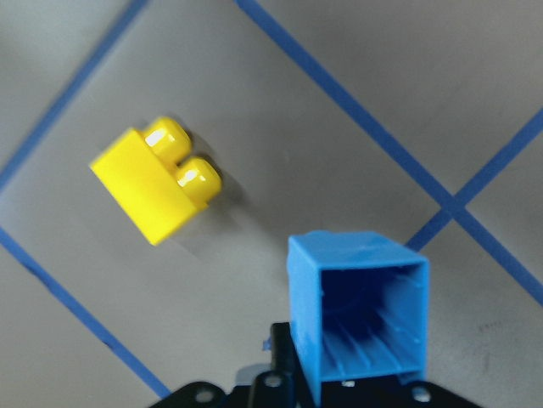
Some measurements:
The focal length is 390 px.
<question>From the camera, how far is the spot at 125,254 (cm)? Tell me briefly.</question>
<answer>Maybe 28.0 centimeters.</answer>
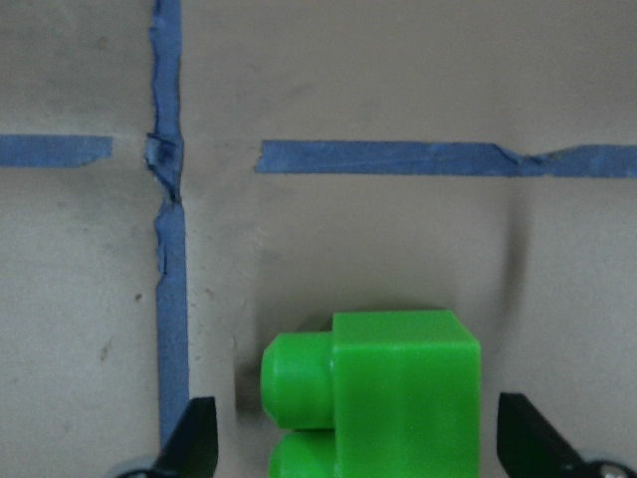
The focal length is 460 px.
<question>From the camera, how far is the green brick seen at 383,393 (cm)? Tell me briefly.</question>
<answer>Maybe 11.9 centimeters.</answer>
